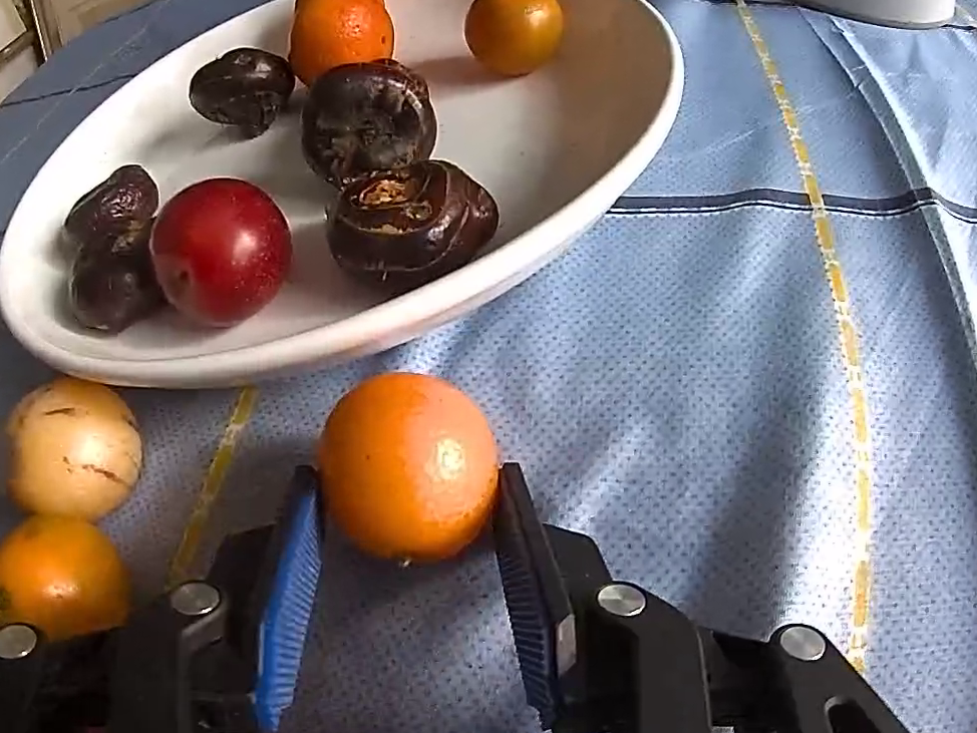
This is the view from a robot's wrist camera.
The breadth of the orange fruit at (x=404, y=448) is about 0.034 metres.
The orange fruit at (x=404, y=448) appears at a camera distance of 0.108 metres.
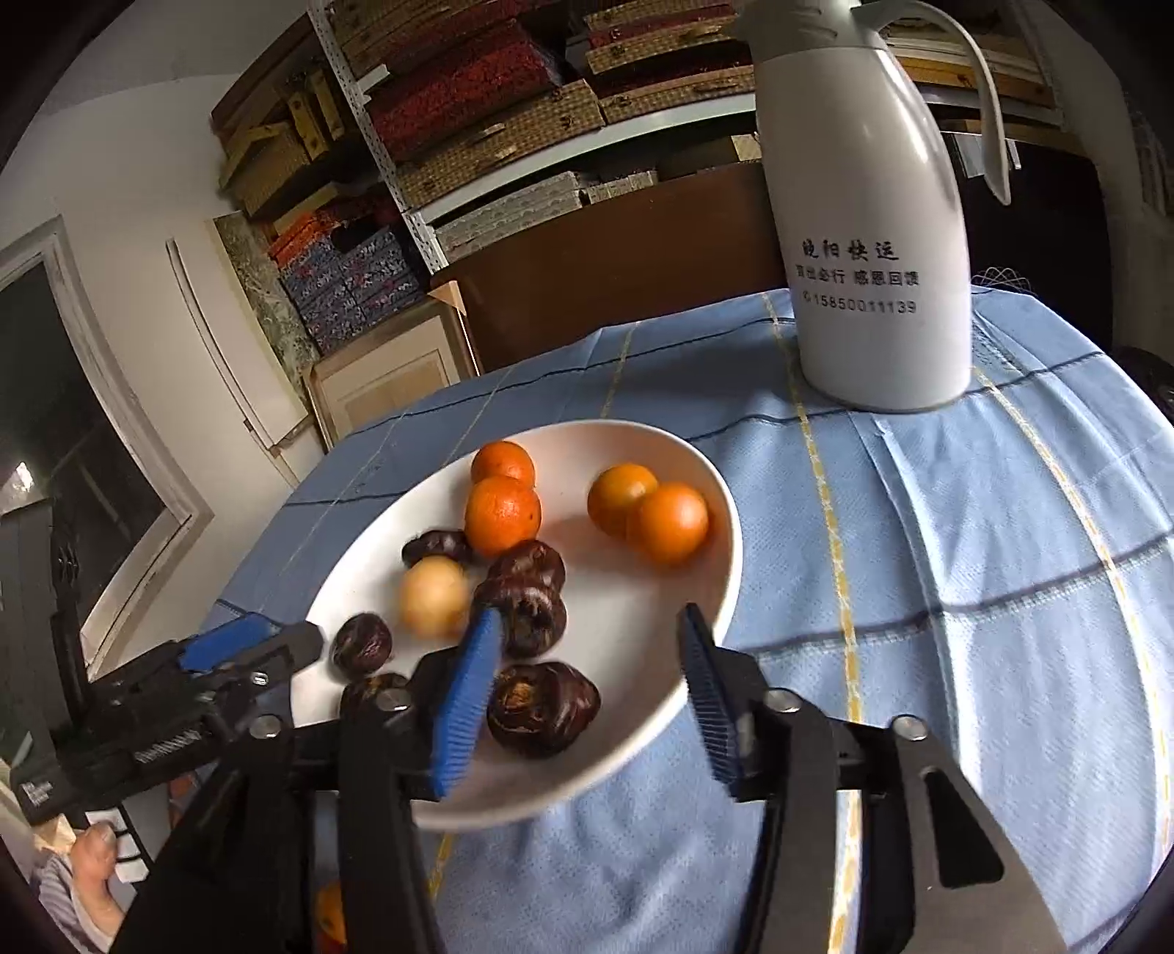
The breadth of the small orange at (x=670, y=518) is about 0.038 metres.
The small orange at (x=670, y=518) appears at a camera distance of 0.194 metres.
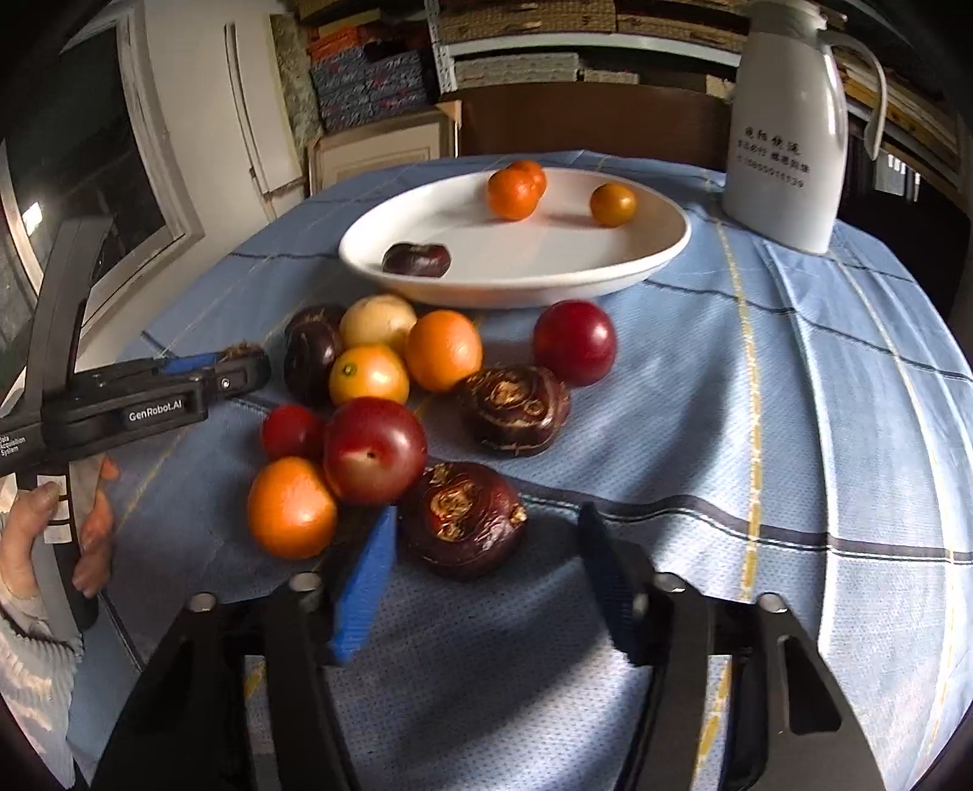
The breadth of the red fruit at (x=576, y=344) is about 0.036 metres.
The white plate appears at a camera distance of 0.245 metres.
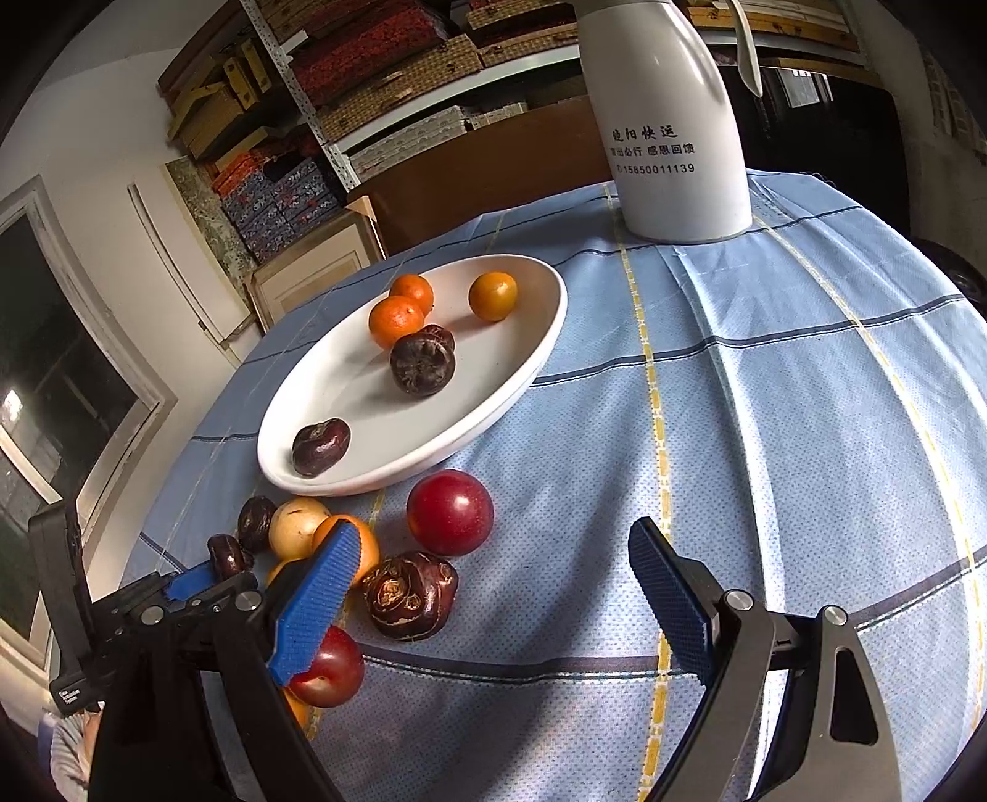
The mottled dark fruit at (x=320, y=446) appears at a camera distance of 0.225 metres.
